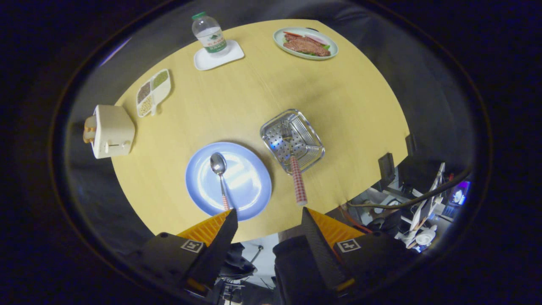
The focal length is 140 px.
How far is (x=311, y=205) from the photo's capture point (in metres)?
0.336

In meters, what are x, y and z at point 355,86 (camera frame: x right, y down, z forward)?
(0.240, -0.240, 0.300)

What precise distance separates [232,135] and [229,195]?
16.5 cm

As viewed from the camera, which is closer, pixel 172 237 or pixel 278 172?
pixel 172 237

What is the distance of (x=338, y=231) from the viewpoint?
3.50 inches

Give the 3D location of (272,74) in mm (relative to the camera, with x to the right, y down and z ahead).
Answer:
(-2, -243, 290)

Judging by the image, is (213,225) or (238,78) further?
(238,78)

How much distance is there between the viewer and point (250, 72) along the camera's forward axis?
0.285 m

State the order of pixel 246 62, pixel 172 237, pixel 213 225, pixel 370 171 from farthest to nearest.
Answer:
1. pixel 370 171
2. pixel 246 62
3. pixel 213 225
4. pixel 172 237

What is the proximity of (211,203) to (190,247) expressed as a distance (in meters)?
0.291

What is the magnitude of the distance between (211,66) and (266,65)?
15.3cm

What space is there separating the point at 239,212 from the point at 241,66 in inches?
17.17

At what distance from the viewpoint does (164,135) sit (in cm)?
29.3

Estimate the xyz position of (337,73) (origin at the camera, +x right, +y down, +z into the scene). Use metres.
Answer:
(0.181, -0.278, 0.294)

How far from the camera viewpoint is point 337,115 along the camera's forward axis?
1.015 feet

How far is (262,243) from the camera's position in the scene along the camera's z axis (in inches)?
46.11

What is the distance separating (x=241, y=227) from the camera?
0.338 metres

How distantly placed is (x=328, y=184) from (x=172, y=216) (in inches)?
19.44

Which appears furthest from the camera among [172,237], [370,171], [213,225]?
[370,171]

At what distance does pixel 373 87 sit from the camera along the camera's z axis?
0.984 feet

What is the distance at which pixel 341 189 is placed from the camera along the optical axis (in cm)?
33.4

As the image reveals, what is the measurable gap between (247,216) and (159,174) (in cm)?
29.8

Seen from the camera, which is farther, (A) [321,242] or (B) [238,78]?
(B) [238,78]
